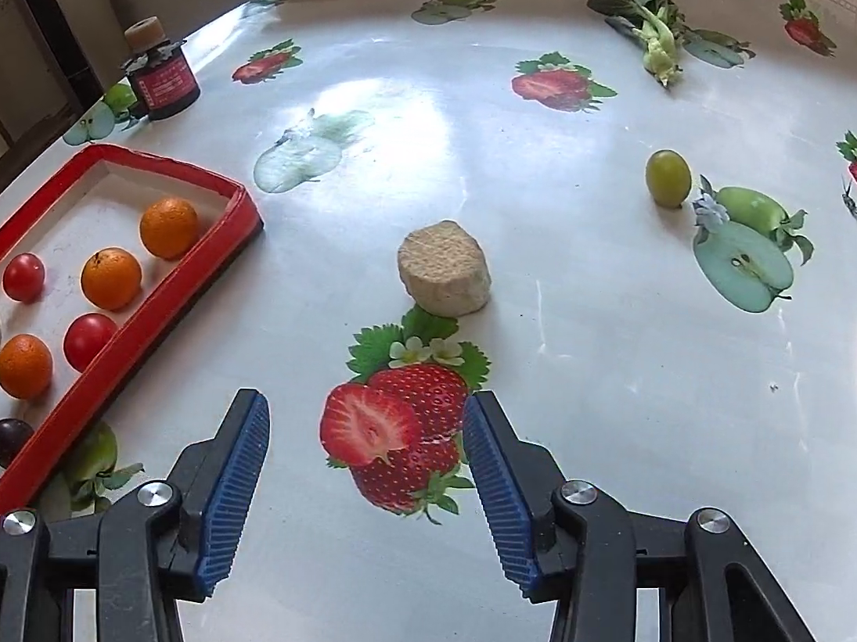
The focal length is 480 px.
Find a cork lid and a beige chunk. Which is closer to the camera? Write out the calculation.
Cork lid: pixel (145, 34), depth ~ 34.7 cm
Beige chunk: pixel (442, 270), depth ~ 18.7 cm
Depths: 18.7 < 34.7
Answer: beige chunk
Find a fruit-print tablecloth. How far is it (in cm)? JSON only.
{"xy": [583, 334], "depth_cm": 18.3}
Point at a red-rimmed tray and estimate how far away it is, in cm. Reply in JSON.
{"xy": [160, 302], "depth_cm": 21.3}
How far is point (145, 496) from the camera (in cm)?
7.4
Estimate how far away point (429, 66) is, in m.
0.35
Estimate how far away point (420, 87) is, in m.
0.33
